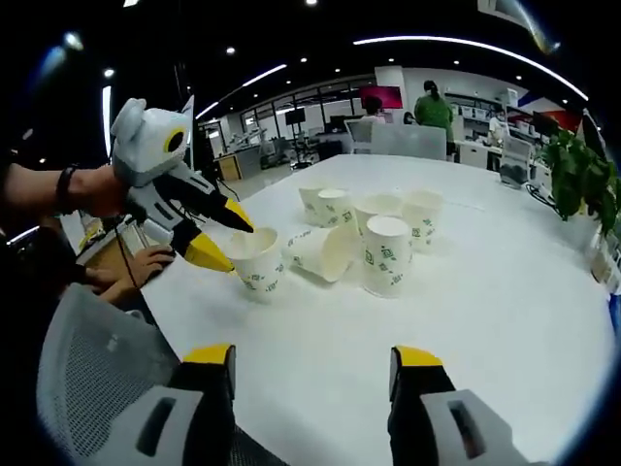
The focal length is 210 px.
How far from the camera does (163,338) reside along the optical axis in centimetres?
22.6

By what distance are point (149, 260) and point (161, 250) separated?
0.04m

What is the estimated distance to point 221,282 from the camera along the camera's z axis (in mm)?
318

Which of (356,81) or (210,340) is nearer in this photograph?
(210,340)

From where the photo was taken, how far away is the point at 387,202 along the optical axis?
0.28 metres

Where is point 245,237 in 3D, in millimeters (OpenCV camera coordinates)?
(-89, -14, 267)

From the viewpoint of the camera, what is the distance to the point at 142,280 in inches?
13.50

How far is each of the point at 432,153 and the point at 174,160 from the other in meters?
1.16

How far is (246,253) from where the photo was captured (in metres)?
0.26

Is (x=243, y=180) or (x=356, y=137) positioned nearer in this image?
(x=356, y=137)

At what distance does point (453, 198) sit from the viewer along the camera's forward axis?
455mm

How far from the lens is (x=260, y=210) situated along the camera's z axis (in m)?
0.56

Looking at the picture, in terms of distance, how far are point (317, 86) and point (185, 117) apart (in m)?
5.47

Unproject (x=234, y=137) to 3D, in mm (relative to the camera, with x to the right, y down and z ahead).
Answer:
(-1889, -2695, 4199)

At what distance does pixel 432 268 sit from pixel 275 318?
234 mm

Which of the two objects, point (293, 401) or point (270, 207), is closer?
point (293, 401)

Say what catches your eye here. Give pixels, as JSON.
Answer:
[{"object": "dark band", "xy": [65, 189]}]

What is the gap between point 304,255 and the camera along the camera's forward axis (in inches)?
10.52
